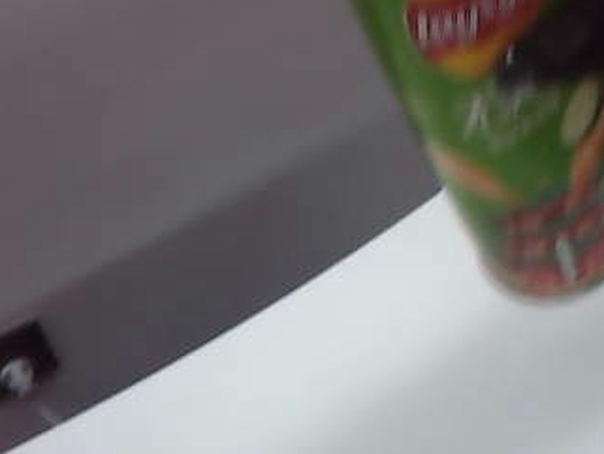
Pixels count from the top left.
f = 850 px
- Looking at this photo, would you say the spot at (23, 227) is nearer to the camera than the spot at (556, 125)? (Y/N)
- N
- Give the pixel coordinates of a small dark fitting.
- (12, 364)
